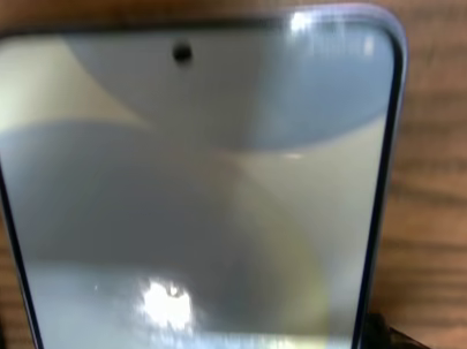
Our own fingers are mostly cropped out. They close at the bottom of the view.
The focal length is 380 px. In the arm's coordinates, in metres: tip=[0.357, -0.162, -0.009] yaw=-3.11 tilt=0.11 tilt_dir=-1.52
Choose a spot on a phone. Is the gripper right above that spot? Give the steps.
Phone: at (190, 136)
Where the gripper would land: (181, 340)
Offset right in the picture ≈ 0.001 m
Offset up in the picture ≈ 0.052 m
Picture right, in the arm's axes = (cos(yaw), sin(yaw)) = (cos(-3.11), sin(-3.11)) = (-1.000, -0.032)
Picture up, in the arm's axes = (-sin(yaw), cos(yaw)) = (0.032, -1.000)
Move = offset right · picture right + offset up · picture up = 0.001 · (-1.000, -0.032) + 0.052 · (0.032, -1.000) = (0.001, -0.052) m
New position = tip + move = (0.357, -0.162) + (0.001, -0.052) = (0.358, -0.214) m
Distance to move = √(0.001² + (-0.052)²) = 0.052 m
Lined up (within 0.02 m)? 0.052 ≥ 0.02, so no
